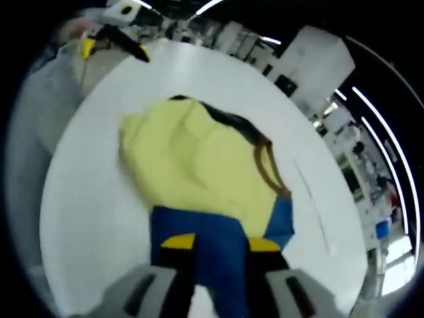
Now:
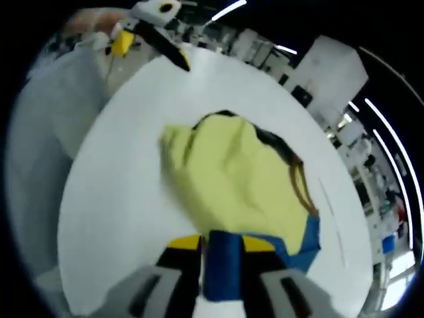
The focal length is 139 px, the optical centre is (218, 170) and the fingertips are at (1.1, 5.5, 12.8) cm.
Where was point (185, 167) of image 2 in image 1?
[132, 156]
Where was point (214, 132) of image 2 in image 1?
[162, 117]
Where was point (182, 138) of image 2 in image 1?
[133, 126]
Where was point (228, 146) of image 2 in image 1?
[175, 129]
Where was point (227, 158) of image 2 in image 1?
[174, 139]
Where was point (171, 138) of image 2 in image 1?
[124, 128]
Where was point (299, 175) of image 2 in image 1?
[267, 155]
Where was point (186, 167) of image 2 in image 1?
[132, 155]
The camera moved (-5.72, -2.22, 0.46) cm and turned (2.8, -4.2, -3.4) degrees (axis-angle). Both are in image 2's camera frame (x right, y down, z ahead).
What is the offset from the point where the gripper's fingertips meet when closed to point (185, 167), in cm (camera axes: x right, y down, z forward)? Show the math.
In image 1: (132, 156)
Lens distortion: too large to triangulate
Depth ≈ 15.0 cm
Right of the camera = (x − centre x) × depth / focal length = (185 − 218) × 15.0 / 139 = -3.6 cm
Down from the camera = (y − centre y) × depth / focal length = (167 − 170) × 15.0 / 139 = -0.3 cm
From the fingertips = (right, down, depth) − fingertips = (-3.6, -0.3, 15.0) − (1.1, 5.5, 12.8) = (-4.7, -5.8, 2.2) cm
Between the fingers? no
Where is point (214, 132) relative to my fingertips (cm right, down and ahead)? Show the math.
In image 1: (162, 117)
Lens distortion: too large to triangulate
Depth ≈ 18.2 cm
Right of the camera ≈ -0.4 cm
Down from the camera ≈ -5.1 cm
From the fingertips = (right, down, depth) − fingertips = (-0.4, -5.1, 18.2) − (1.1, 5.5, 12.8) = (-1.5, -10.6, 5.4) cm
Between the fingers? no
